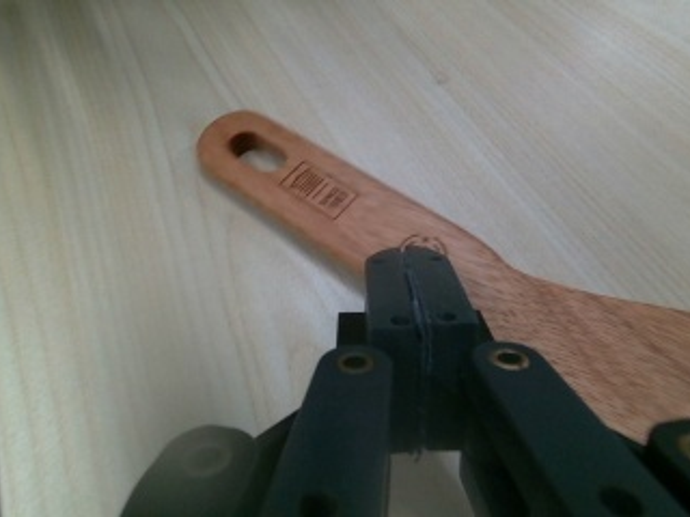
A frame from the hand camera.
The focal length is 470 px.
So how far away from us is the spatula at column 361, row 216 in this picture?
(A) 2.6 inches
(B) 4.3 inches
(B)
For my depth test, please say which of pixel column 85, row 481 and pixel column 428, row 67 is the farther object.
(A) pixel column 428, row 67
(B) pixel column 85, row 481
(A)
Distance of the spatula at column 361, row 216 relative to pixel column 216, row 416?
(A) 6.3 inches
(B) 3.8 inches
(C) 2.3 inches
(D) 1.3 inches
(C)
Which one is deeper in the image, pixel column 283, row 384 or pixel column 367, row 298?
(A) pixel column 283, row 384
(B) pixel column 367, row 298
(A)
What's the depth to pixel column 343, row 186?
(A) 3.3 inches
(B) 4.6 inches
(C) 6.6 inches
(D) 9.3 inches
(B)
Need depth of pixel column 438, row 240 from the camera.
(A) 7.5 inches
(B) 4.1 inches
(B)
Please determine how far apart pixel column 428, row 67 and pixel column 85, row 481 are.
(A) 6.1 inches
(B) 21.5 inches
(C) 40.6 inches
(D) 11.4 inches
(A)
